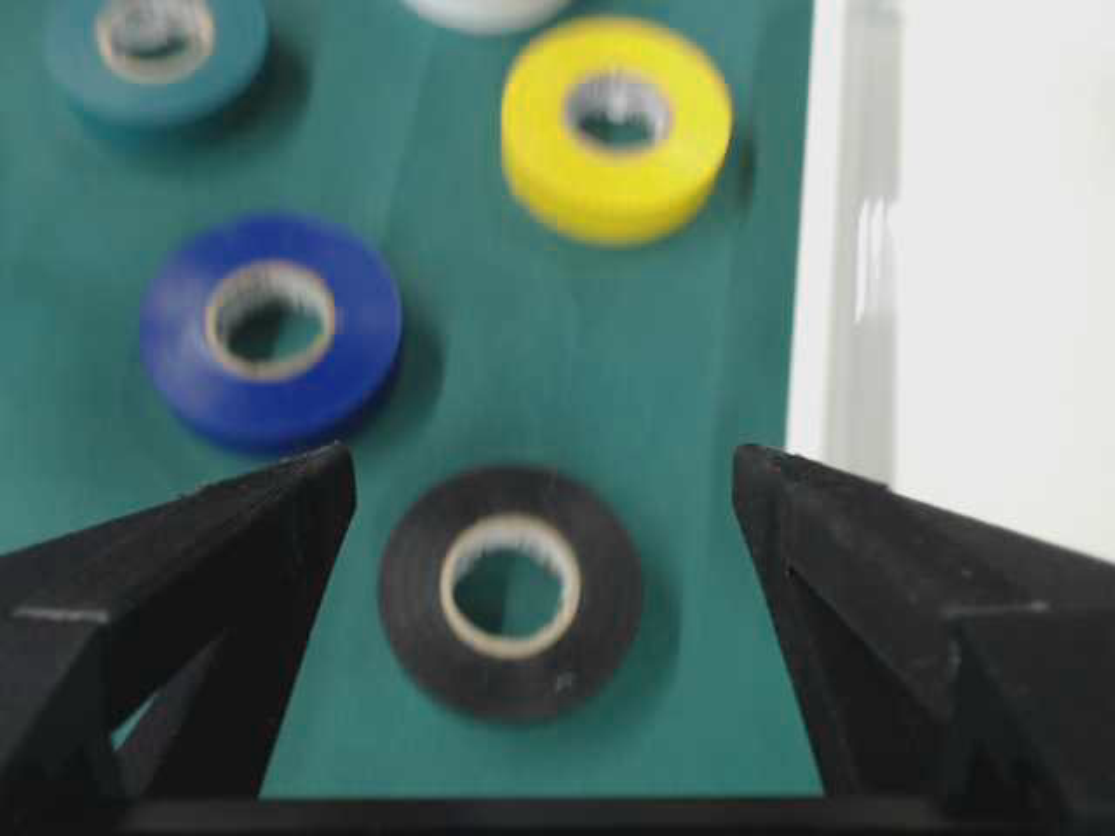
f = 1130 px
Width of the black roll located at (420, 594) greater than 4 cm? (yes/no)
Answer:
yes
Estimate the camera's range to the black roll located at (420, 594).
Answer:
About 29.5 cm from the camera.
